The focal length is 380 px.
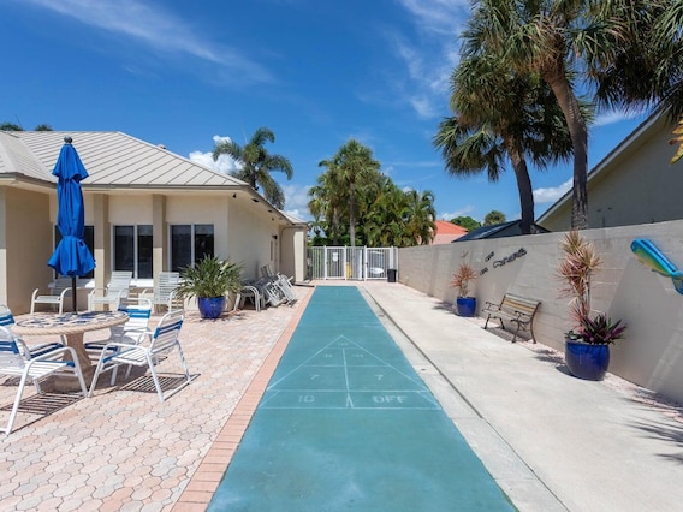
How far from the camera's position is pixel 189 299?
1170 cm

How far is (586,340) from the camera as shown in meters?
5.59

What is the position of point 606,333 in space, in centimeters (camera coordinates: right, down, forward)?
(377, 110, 551)

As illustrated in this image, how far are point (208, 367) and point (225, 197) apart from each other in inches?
263

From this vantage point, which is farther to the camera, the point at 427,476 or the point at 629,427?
the point at 629,427

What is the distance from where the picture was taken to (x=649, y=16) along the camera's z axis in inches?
321

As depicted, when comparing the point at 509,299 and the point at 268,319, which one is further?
the point at 268,319

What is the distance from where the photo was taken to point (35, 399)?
4791 millimetres

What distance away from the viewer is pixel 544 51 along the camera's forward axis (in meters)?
8.37

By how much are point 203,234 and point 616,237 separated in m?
10.4

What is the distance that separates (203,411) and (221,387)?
821mm

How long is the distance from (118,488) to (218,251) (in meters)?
9.26

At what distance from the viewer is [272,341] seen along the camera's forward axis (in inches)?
318

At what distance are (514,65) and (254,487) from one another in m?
9.68

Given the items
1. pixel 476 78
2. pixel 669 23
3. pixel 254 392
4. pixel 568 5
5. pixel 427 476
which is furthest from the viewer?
pixel 476 78

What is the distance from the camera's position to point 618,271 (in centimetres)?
576

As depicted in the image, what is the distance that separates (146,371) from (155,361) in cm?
58

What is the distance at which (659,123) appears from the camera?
1164cm

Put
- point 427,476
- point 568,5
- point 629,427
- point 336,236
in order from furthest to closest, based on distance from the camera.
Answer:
point 336,236 → point 568,5 → point 629,427 → point 427,476

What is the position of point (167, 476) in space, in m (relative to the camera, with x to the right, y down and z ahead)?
(-1.45, 1.84, 3.17)

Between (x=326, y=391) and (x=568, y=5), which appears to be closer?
(x=326, y=391)

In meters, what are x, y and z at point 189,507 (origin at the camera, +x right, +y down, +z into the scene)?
(-1.10, 1.83, 2.77)

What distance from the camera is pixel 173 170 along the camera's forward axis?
473 inches
